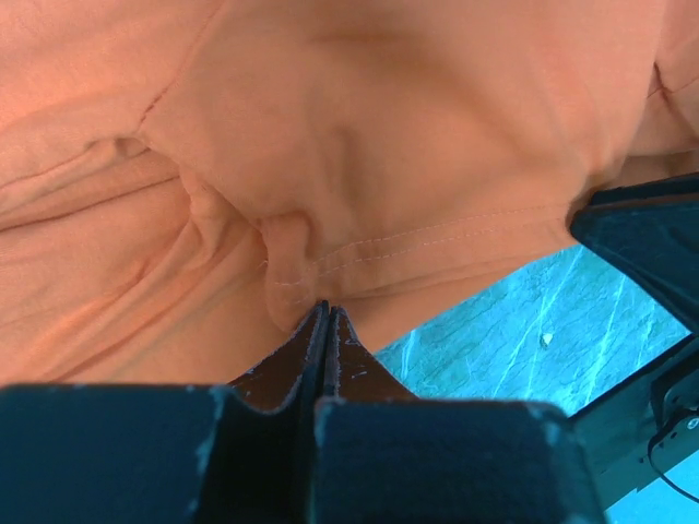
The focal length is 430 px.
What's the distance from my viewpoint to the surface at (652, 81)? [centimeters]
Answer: The depth is 16.1 centimeters.
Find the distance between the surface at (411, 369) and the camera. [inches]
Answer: The surface at (411, 369) sits about 7.6 inches away.
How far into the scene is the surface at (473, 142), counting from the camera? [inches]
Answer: 5.6 inches, roughly.
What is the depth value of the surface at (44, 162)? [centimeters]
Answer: About 10.1 centimeters from the camera.
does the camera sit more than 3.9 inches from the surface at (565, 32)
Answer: yes
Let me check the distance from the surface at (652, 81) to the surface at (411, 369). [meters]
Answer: I get 0.150 meters.
